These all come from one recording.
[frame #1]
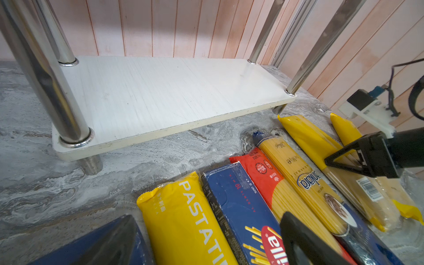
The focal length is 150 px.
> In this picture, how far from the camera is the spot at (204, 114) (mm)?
Approximately 251 mm
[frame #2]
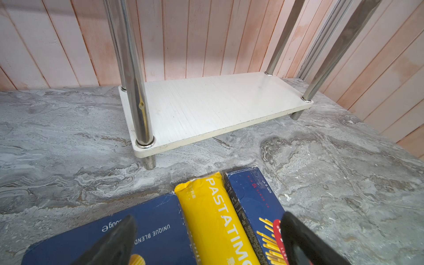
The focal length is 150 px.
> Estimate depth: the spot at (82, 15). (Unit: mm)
Approximately 359 mm
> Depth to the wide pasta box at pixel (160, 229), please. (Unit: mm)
Approximately 159 mm
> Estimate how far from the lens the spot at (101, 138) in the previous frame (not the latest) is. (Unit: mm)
Approximately 170 mm
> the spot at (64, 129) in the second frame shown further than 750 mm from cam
No
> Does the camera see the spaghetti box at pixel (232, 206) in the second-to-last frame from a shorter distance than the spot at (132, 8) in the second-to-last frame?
Yes
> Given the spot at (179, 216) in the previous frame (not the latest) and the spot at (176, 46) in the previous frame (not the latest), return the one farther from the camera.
The spot at (176, 46) in the previous frame (not the latest)
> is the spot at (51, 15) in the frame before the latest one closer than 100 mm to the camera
No
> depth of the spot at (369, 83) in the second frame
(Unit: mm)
Approximately 584 mm
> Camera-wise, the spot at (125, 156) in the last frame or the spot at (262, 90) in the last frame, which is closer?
The spot at (125, 156) in the last frame
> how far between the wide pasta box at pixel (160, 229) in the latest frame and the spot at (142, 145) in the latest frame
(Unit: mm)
Approximately 122 mm
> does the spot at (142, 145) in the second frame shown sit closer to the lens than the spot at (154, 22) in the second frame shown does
Yes
